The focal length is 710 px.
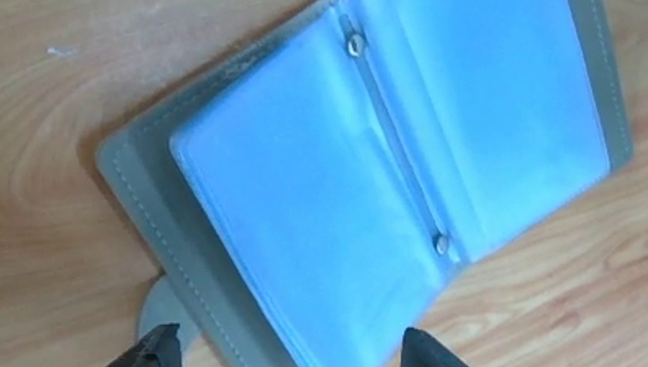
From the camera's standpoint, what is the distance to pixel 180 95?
18.4 centimetres

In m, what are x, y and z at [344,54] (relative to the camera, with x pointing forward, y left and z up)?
(0.200, -0.005, 0.035)

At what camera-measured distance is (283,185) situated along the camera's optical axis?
0.183 m

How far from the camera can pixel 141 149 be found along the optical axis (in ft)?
0.596

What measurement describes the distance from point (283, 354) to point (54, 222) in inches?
2.94

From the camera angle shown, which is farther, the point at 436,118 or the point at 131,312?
the point at 436,118

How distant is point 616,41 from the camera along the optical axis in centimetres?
26.1

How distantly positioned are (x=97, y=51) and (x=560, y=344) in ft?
0.678

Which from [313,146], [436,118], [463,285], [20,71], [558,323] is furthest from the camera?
[558,323]

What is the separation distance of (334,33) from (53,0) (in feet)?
0.237

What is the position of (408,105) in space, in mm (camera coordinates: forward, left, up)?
(212, -24, 22)

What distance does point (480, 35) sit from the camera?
21.1cm

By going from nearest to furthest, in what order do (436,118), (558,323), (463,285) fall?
(436,118), (463,285), (558,323)

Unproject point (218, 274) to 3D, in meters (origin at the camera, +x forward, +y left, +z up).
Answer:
(0.193, 0.029, -0.025)

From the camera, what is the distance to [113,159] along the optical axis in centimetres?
17.9

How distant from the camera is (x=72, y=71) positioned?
0.172 m

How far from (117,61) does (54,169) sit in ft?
0.101

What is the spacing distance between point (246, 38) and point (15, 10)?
0.058 meters

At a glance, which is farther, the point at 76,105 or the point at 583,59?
the point at 583,59

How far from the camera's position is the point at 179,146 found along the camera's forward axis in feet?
0.528

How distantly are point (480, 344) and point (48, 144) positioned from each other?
0.548ft

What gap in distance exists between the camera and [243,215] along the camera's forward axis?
17.3 cm
